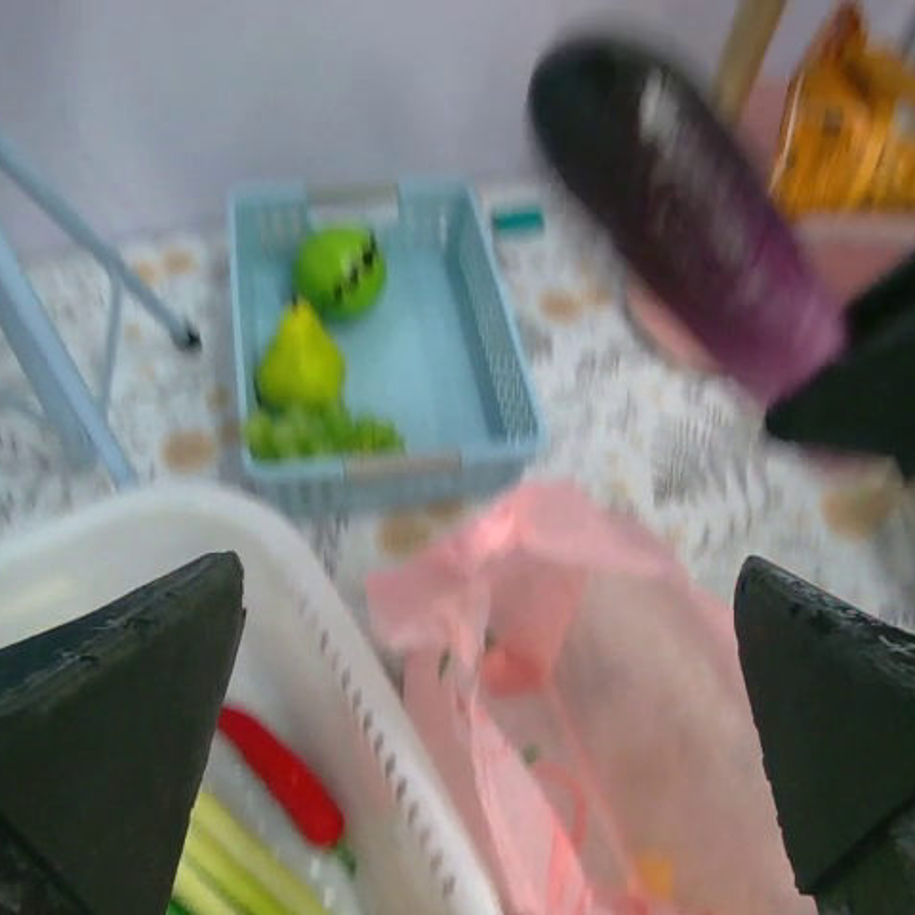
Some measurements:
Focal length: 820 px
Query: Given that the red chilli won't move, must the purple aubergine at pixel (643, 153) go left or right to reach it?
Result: Left.
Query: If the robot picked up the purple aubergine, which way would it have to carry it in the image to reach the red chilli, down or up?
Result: Down.
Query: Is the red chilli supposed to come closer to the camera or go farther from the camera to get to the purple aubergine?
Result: Closer.
